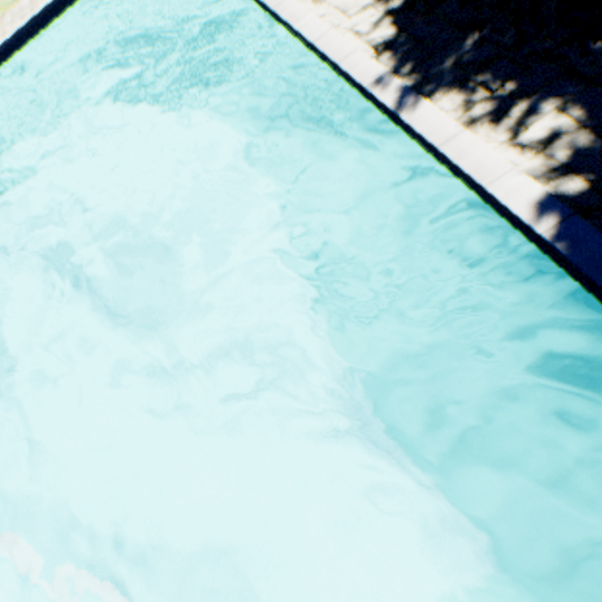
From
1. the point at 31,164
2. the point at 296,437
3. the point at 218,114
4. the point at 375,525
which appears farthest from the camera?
the point at 31,164

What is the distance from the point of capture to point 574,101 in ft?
21.2

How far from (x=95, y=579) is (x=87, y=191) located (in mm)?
10826

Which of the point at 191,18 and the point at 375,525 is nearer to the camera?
the point at 375,525

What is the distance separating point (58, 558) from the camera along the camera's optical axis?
27.1 feet

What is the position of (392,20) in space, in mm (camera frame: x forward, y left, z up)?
(8697, -1059, 3491)

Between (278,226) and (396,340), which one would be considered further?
(278,226)

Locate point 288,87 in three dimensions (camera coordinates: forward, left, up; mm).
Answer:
(13909, 397, 4413)

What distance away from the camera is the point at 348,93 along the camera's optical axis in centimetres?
923

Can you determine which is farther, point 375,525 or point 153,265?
point 153,265

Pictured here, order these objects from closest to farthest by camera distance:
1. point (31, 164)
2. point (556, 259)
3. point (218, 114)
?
1. point (556, 259)
2. point (218, 114)
3. point (31, 164)

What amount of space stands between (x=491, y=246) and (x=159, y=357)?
5.56 metres

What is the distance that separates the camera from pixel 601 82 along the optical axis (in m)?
6.47

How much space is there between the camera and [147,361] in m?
10.3

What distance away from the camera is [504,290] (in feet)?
25.4

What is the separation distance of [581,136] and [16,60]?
16.2m

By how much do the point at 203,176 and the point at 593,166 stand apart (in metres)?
9.01

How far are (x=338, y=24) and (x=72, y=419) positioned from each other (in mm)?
7377

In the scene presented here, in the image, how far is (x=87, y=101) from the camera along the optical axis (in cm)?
1875

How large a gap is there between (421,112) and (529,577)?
190 inches

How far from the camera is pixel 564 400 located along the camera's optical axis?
6.92 m

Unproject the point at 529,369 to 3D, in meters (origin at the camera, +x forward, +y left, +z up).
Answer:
(7.32, -2.47, -0.81)

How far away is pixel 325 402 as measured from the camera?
818 cm
